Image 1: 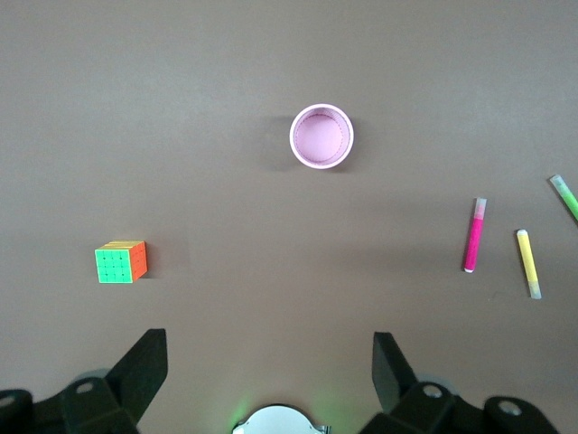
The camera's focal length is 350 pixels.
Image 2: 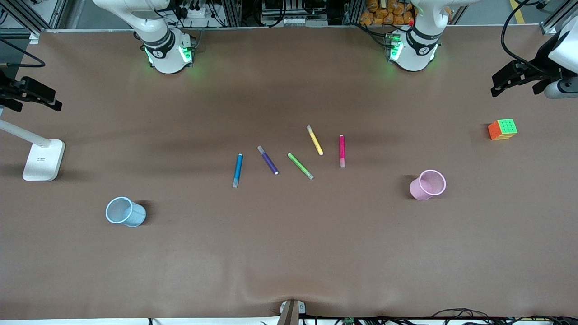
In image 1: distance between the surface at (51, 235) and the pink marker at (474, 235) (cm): 76.0
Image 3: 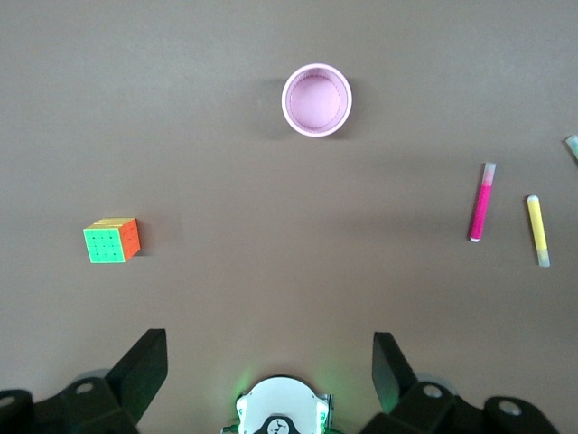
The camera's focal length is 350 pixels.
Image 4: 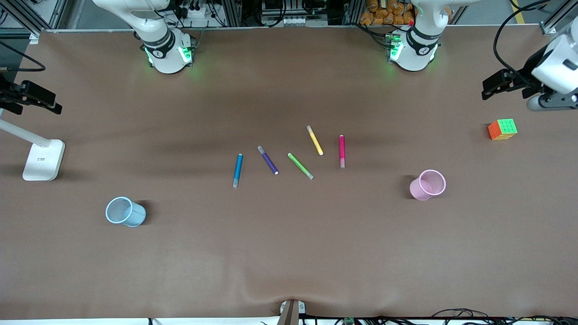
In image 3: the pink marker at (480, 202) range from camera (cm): 57.0
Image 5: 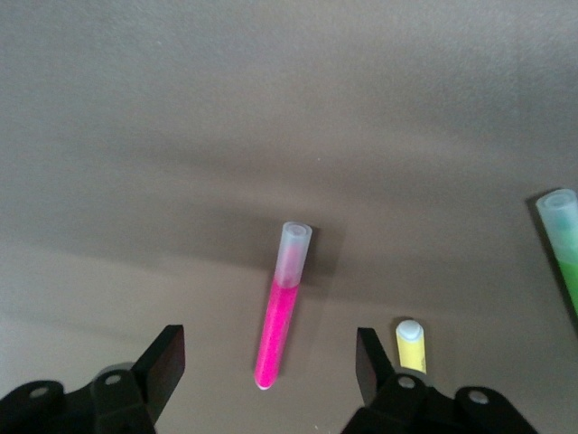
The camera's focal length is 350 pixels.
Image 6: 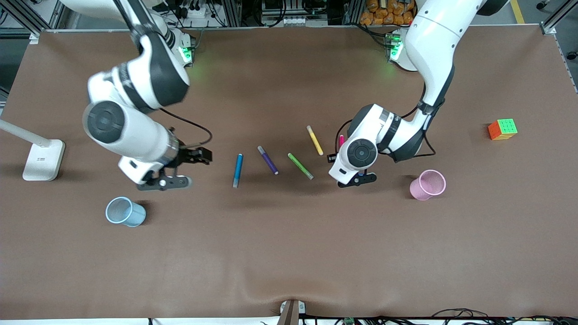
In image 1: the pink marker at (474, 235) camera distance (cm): 60.4
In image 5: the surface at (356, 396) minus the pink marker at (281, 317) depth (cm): 3.8
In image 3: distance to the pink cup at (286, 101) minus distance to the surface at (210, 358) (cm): -22.6
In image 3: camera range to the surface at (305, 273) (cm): 62.5
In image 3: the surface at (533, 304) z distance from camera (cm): 62.6
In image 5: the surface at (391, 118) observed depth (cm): 15.5
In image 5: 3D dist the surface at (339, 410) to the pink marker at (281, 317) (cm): 10.6
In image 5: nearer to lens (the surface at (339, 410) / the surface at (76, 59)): surface at (76, 59)
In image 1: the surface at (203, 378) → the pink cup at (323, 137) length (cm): 51.1
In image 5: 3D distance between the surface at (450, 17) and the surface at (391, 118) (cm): 4.3
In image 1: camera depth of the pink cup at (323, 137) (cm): 57.8
